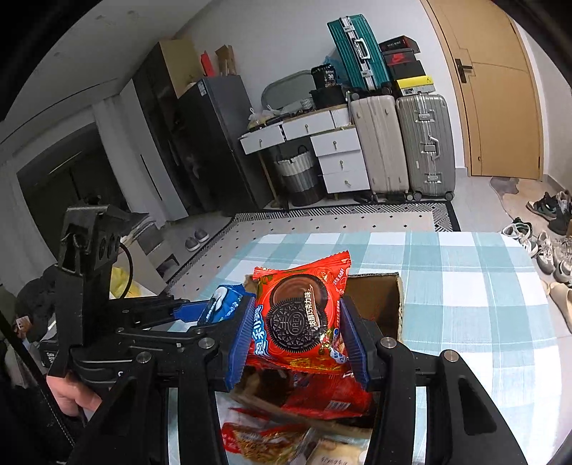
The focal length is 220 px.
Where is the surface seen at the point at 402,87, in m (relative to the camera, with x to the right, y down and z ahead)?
(0.686, -1.036, 1.017)

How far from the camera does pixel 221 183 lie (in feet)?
6.36

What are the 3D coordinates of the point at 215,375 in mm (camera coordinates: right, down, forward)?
(-27, 42, 60)

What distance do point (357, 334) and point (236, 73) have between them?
2.36 m

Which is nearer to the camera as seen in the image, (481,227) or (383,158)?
(481,227)

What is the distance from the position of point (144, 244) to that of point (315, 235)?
149.4cm

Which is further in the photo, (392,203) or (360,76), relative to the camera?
(392,203)

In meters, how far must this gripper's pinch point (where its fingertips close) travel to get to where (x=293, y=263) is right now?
0.34

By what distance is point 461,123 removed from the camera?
1180 millimetres

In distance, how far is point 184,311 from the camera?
18.8 cm

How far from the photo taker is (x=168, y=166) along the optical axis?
7.014 feet

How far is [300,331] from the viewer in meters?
0.10

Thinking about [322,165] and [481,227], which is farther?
[322,165]

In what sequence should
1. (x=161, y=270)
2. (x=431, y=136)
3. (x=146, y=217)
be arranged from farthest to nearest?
(x=161, y=270) → (x=146, y=217) → (x=431, y=136)

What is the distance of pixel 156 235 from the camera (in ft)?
4.95

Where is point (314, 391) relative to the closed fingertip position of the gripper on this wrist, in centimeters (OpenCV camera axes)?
(1.3, 7.2, 1.1)

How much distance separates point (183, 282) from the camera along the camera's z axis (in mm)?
1399

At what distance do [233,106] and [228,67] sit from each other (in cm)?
51.5

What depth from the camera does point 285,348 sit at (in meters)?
0.10

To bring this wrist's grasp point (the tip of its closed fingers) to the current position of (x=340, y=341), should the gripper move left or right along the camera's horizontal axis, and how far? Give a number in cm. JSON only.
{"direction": "right", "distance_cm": 2.2}

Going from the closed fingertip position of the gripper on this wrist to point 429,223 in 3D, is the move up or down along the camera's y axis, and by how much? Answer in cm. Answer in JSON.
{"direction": "up", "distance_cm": 17.6}

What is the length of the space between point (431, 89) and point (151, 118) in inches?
105.82

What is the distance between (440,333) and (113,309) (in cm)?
36.5

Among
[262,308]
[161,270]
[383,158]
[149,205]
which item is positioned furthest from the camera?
[149,205]

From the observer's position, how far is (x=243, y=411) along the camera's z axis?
0.683 ft

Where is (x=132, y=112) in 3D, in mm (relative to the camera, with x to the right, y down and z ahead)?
(-2085, -1711, 1788)

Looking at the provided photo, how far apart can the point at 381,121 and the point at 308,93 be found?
0.73m
